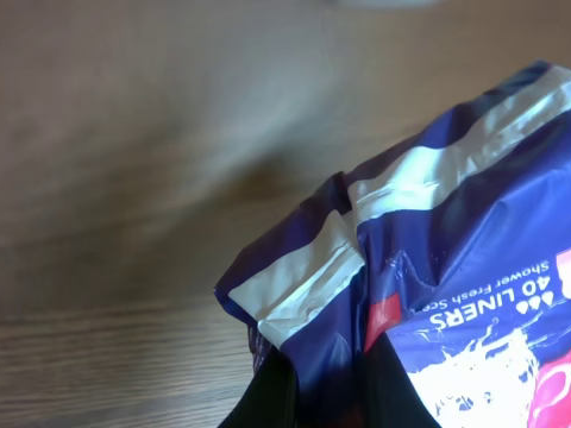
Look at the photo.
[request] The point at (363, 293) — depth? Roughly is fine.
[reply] 8 centimeters
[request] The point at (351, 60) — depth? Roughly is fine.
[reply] 29 centimeters
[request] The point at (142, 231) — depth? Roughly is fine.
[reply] 27 centimeters
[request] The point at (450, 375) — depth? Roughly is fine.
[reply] 10 centimeters
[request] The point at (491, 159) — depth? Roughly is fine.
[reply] 9 centimeters
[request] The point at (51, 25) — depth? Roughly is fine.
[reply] 25 centimeters
